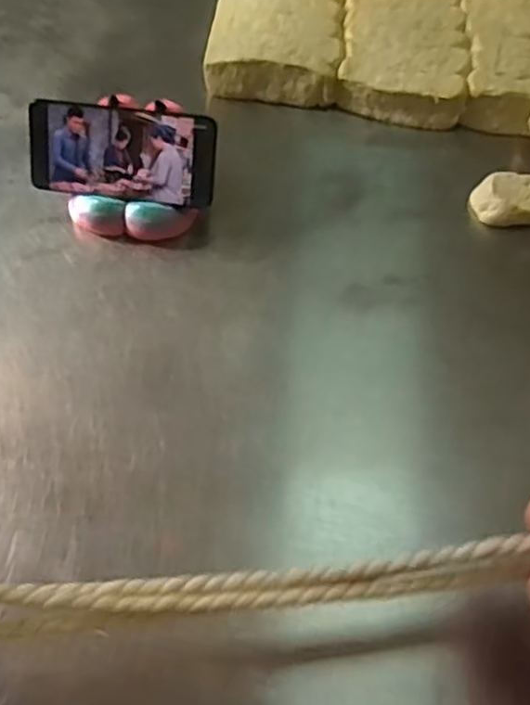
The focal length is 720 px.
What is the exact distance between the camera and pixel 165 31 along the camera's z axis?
78.0 cm

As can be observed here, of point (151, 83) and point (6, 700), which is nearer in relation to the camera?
point (6, 700)

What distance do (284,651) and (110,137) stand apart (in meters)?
0.417

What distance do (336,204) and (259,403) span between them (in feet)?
0.685

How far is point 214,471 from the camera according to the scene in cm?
50.7

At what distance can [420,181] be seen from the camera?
2.206ft

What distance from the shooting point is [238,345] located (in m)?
0.563

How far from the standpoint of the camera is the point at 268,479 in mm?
510

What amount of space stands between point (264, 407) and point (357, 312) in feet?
0.387

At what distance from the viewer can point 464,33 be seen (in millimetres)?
713

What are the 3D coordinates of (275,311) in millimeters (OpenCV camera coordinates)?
(8, -34, 580)

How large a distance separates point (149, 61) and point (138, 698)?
1.994 feet

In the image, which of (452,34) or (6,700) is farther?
(452,34)

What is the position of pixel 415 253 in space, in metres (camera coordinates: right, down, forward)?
(0.129, -0.085, 0.622)

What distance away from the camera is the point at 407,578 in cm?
39.8

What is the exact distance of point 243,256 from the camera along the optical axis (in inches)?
24.25

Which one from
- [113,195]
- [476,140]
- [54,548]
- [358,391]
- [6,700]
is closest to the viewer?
[6,700]

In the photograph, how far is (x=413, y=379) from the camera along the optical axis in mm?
567

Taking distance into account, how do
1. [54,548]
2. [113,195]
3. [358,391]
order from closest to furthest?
[54,548] < [358,391] < [113,195]

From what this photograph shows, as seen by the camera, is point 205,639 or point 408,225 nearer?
point 205,639

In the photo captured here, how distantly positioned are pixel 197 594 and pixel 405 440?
0.710 ft

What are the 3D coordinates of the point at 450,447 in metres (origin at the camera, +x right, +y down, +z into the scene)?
(0.138, 0.071, 0.544)

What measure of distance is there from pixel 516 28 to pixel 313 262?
1.118 ft
